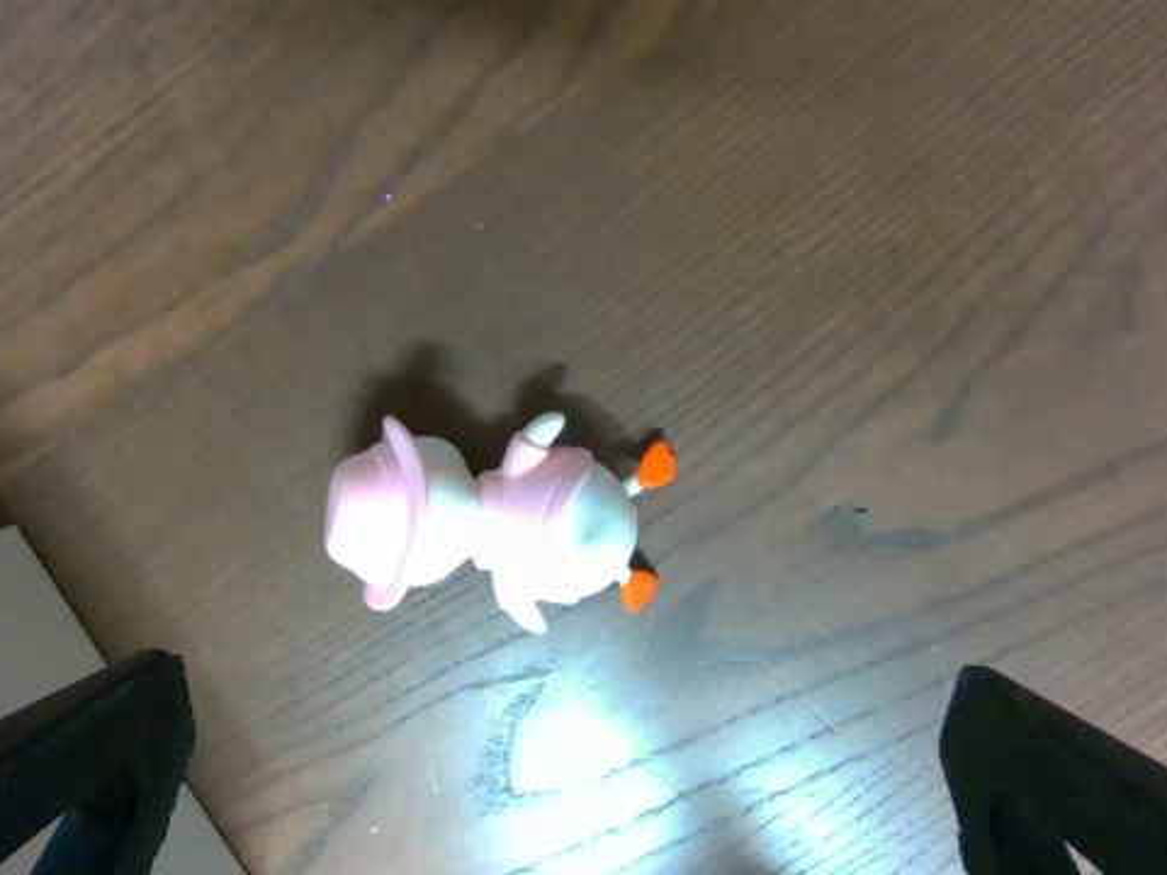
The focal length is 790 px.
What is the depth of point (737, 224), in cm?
28.8
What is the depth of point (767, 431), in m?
0.296
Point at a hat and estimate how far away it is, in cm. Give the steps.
Pixel: (380, 477)
Endpoints: (360, 578), (393, 418)
Span in pixels = √((393 − 360)² + (578 − 418)²) = 163 px
True span ≈ 5.4 cm
Distance from the camera = focal length × true span / span in pixels = 790 × 5.4 / 163 = 26.2 cm
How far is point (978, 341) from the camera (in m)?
0.289
